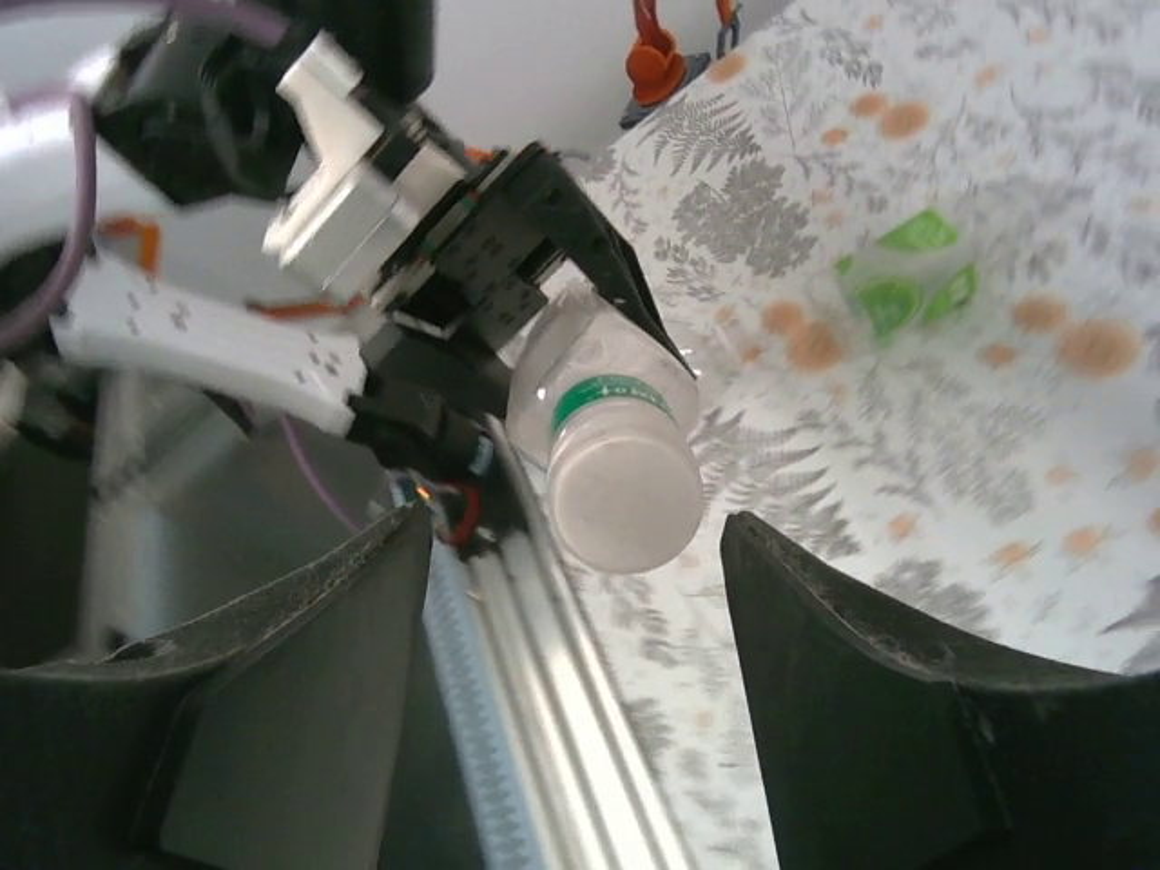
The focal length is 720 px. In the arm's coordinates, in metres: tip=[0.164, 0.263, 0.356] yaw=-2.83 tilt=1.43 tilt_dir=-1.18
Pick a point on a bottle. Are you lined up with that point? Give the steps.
Bottle: at (602, 406)
Spot straight below the gripper: (638, 574)
Error right in the image: about -0.004 m
Error up in the image: about 0.042 m
Image right, in the arm's axes = (cos(yaw), sin(yaw)) = (cos(-2.83), sin(-2.83)) = (-0.952, -0.307)
Image up, in the arm's axes = (-sin(yaw), cos(yaw)) = (0.307, -0.952)
Move = error right * image right + error up * image up = -0.004 * (-0.952, -0.307) + 0.042 * (0.307, -0.952) = (0.017, -0.039) m
New position = tip + move = (0.164, 0.263) + (0.017, -0.039) = (0.181, 0.224) m
Distance to move = sqrt(0.017^2 + (-0.039)^2) = 0.043 m
Lined up (within 0.02 m)? 0.043 >= 0.02, so no
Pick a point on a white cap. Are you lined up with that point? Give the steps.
White cap: at (626, 497)
Spot straight below the gripper: (638, 574)
Error right in the image: about 0.002 m
Error up in the image: about 0.015 m
Image right, in the arm's axes = (cos(yaw), sin(yaw)) = (cos(-2.83), sin(-2.83)) = (-0.952, -0.307)
Image up, in the arm's axes = (-sin(yaw), cos(yaw)) = (0.307, -0.952)
Move = error right * image right + error up * image up = 0.002 * (-0.952, -0.307) + 0.015 * (0.307, -0.952) = (0.003, -0.015) m
New position = tip + move = (0.164, 0.263) + (0.003, -0.015) = (0.167, 0.248) m
Distance to move = sqrt(0.003^2 + (-0.015)^2) = 0.015 m
Lined up (within 0.02 m)? 0.015 < 0.02, so yes
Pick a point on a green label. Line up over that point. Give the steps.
Green label: at (925, 234)
Spot straight below the gripper: (638, 574)
Error right in the image: about 0.111 m
Error up in the image: about 0.293 m
Image right, in the arm's axes = (cos(yaw), sin(yaw)) = (cos(-2.83), sin(-2.83)) = (-0.952, -0.307)
Image up, in the arm's axes = (-sin(yaw), cos(yaw)) = (0.307, -0.952)
Move = error right * image right + error up * image up = 0.111 * (-0.952, -0.307) + 0.293 * (0.307, -0.952) = (-0.016, -0.313) m
New position = tip + move = (0.164, 0.263) + (-0.016, -0.313) = (0.148, -0.050) m
Distance to move = sqrt((-0.016)^2 + (-0.313)^2) = 0.313 m
Lined up to begin with (within 0.02 m)? 0.313 >= 0.02, so no
